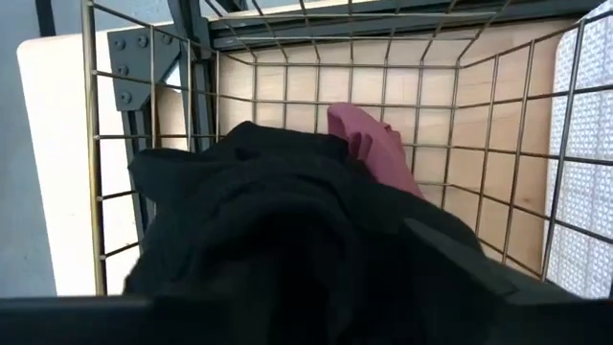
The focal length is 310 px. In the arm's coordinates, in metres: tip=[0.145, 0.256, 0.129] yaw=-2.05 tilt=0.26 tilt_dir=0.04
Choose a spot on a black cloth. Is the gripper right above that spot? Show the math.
Black cloth: pixel (282, 241)
Going straight down, the gripper lands at: (345, 178)
Error right in the picture ≈ -0.013 m
Error up in the picture ≈ 0.004 m
Picture right, in the arm's axes = (cos(yaw), sin(yaw)) = (cos(-2.05), sin(-2.05)) = (-0.461, -0.887)
Picture up, in the arm's axes = (-sin(yaw), cos(yaw)) = (0.887, -0.461)
Move = error right × picture right + error up × picture up = -0.013 × (-0.461, -0.887) + 0.004 × (0.887, -0.461) = (0.010, 0.010) m
Goal = tip + move = (0.145, 0.256) + (0.010, 0.010) = (0.155, 0.266) m
Distance to move = √(0.010² + 0.010²) = 0.014 m
Lined up (within 0.02 m)? 0.014 < 0.02, so yes
